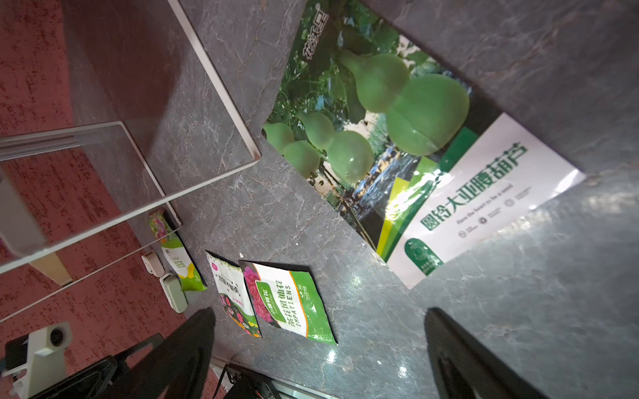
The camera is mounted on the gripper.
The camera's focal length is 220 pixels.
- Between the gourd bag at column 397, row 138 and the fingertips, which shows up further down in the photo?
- the fingertips
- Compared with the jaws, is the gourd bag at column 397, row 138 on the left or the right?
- right
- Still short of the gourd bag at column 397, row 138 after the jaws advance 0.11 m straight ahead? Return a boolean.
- false
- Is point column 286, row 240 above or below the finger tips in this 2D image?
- above
